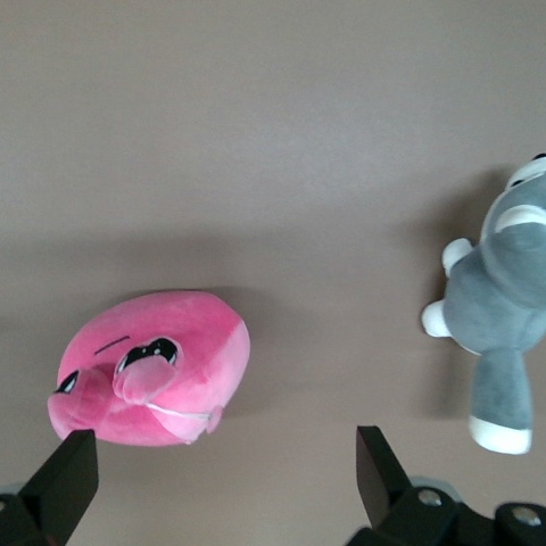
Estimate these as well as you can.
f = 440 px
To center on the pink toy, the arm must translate left.
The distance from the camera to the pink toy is 313mm.
